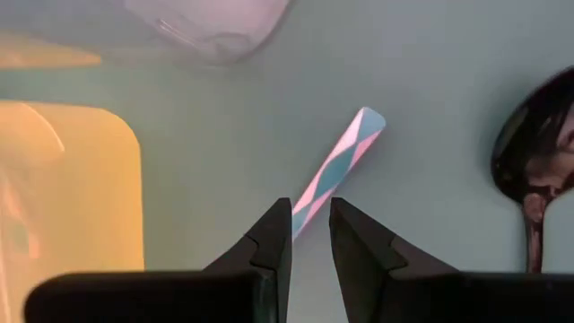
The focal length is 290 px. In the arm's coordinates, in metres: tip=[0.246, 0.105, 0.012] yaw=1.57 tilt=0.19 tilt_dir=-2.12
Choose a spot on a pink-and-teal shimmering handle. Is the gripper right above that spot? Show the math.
Pink-and-teal shimmering handle: at (345, 157)
Spot straight below the gripper: (317, 193)
Error right in the picture ~ 0.012 m
Error up in the picture ~ 0.016 m
Picture right, in the arm's axes = (cos(yaw), sin(yaw)) = (cos(1.57), sin(1.57)) = (0.001, 1.000)
Picture up, in the arm's axes = (-sin(yaw), cos(yaw)) = (-1.000, 0.001)
Move = error right * picture right + error up * picture up = 0.012 * (0.001, 1.000) + 0.016 * (-1.000, 0.001) = (-0.016, 0.012) m
New position = tip + move = (0.246, 0.105) + (-0.016, 0.012) = (0.230, 0.117) m
Distance to move = sqrt((-0.016)**2 + 0.012**2) = 0.02000 m
Lined up (within 0.02 m)? 0.02000 >= 0.02, so no
